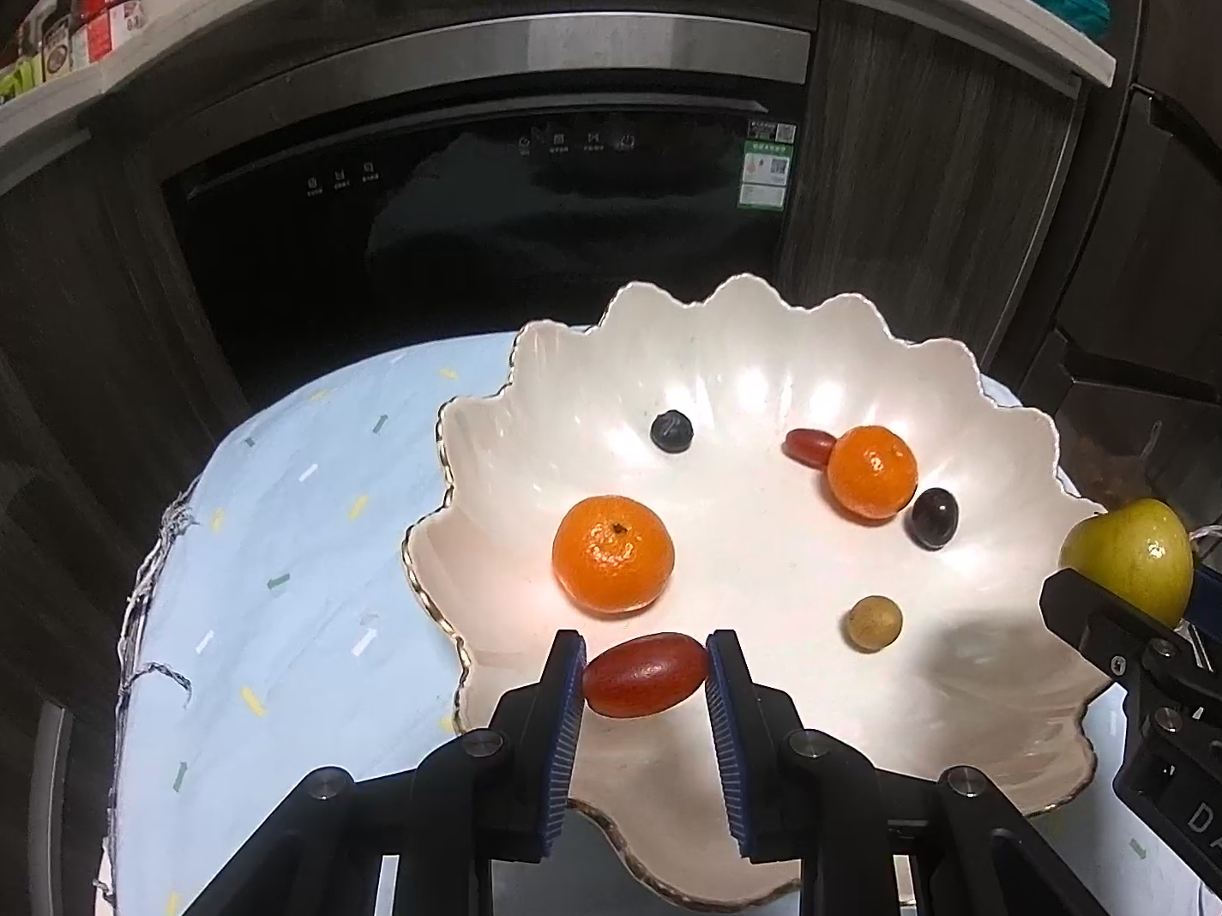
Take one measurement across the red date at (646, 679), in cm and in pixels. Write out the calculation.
Physical size ≈ 1.7 cm
Edges: (633, 639), (658, 713)
Size in pixels = √((658 - 633)² + (713 - 639)²) = 78 px
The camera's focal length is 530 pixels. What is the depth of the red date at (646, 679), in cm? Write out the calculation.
Distance = focal length × physical size / size in pixels = 530 × 1.7 / 78 = 11.6 cm
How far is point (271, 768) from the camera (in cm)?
15.7
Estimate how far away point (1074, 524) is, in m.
0.18
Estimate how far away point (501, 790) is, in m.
0.07
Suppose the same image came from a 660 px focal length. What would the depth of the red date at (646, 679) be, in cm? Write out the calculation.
Distance = focal length × physical size / size in pixels = 660 × 1.7 / 78 = 14.4 cm
